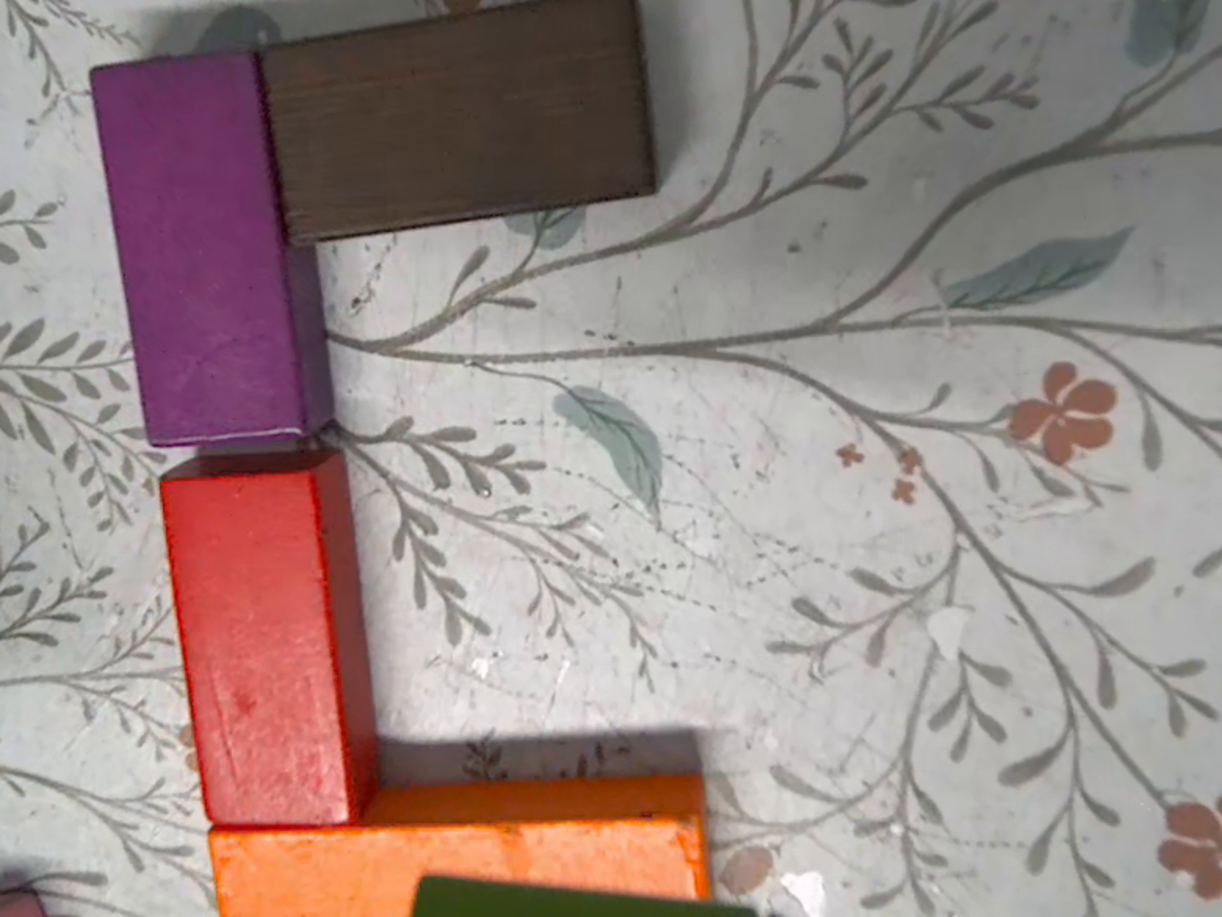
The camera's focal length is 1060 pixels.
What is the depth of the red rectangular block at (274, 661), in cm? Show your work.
Actual size ≈ 6.2 cm
Endpoints: (250, 456), (294, 825)
Apparent size = √((294 − 250)² + (825 − 456)²) = 372 px
Distance = focal length × actual size ÷ apparent size = 1060 × 6.2 ÷ 372 = 17.7 cm
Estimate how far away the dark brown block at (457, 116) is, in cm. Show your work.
Actual size ≈ 5.9 cm
Endpoints: (273, 144), (644, 88)
Apparent size = √((644 − 273)² + (144 − 88)²) = 375 px
Distance = focal length × actual size ÷ apparent size = 1060 × 5.9 ÷ 375 = 16.7 cm
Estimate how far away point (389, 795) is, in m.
0.196
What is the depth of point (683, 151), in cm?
17.4
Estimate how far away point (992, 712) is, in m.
0.182
